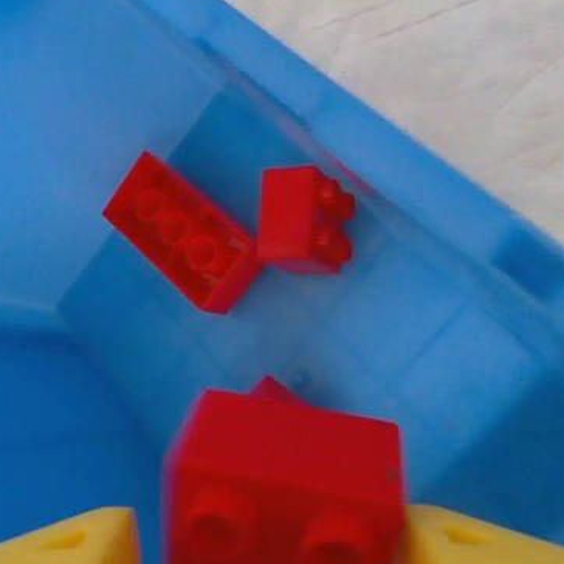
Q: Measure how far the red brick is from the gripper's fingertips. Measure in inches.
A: 0.2 in
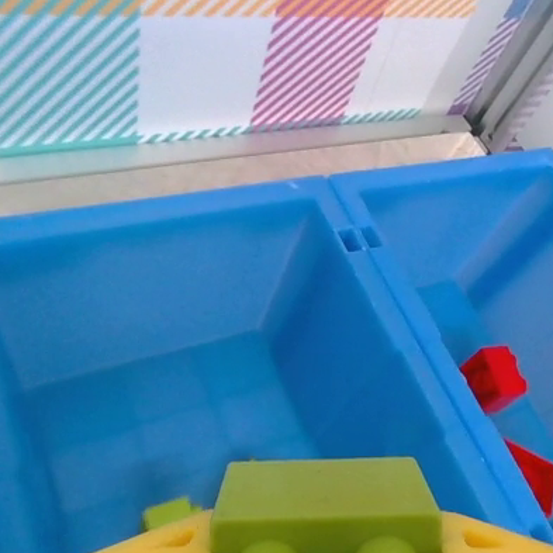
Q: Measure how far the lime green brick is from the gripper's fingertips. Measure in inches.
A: 0.8 in
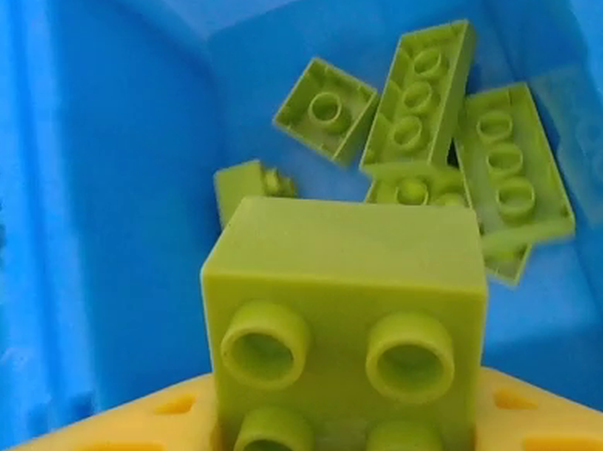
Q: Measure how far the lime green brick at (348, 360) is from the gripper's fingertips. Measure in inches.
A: 1.1 in
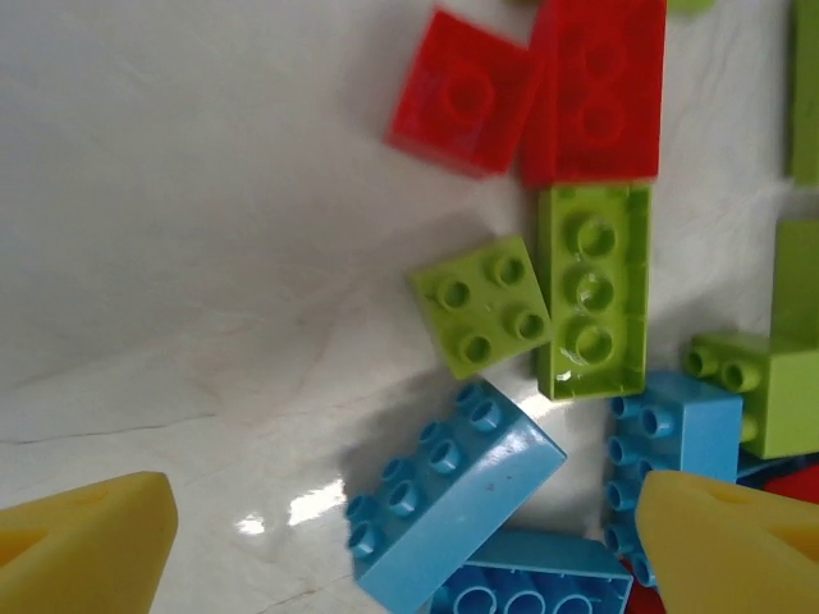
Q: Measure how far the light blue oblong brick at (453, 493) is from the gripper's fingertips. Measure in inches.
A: 1.7 in
